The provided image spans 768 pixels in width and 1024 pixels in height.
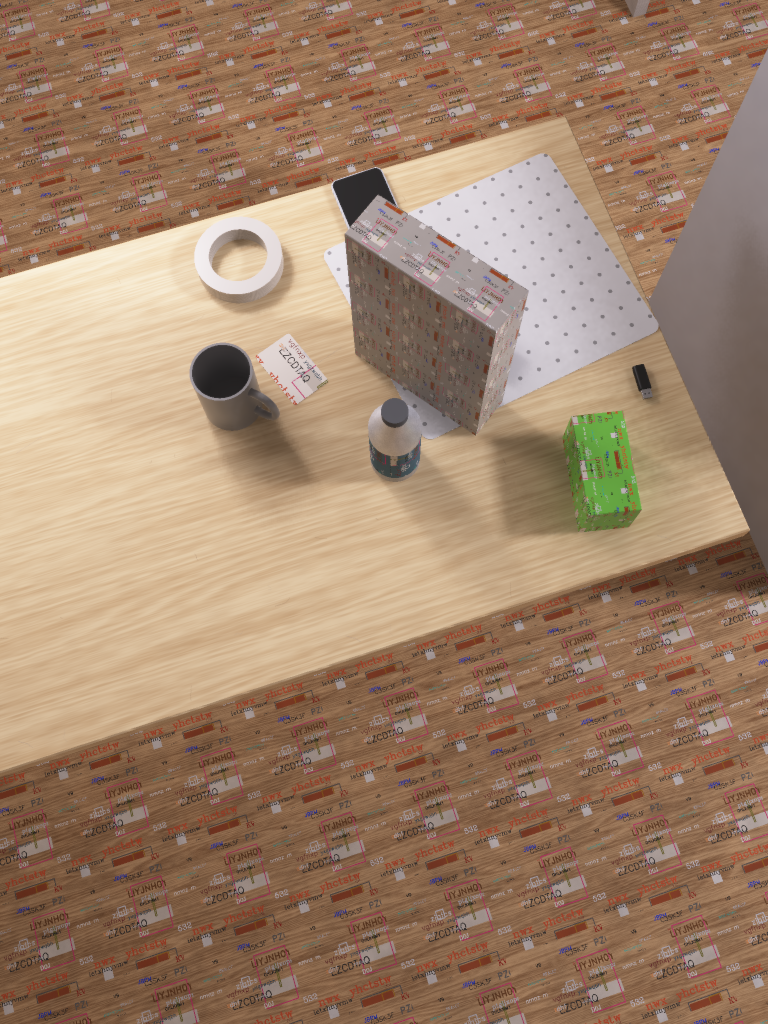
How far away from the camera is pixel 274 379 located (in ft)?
4.343

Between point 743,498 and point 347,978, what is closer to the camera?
point 347,978

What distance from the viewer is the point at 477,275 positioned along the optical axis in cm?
104.7

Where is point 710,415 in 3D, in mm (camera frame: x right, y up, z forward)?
(630, 186, 2021)

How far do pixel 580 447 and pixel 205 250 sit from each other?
1.793ft

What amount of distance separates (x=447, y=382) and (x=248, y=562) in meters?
0.319

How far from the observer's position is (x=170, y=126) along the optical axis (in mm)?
2299

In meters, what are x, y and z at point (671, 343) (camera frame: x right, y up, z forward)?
(0.576, 0.338, 2.099)

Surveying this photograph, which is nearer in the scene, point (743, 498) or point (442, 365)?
point (442, 365)

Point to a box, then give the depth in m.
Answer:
(431, 313), 1.087 m

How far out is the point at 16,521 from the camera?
1274mm

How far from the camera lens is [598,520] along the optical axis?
47.90 inches

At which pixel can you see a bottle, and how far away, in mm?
[395,440], 1170 mm

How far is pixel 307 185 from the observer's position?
2.251 meters

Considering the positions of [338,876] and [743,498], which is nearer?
[338,876]

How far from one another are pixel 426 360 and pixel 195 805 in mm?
1047

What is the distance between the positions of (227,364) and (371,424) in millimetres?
222

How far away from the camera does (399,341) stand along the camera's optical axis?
3.950 ft

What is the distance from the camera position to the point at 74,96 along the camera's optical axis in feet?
7.631
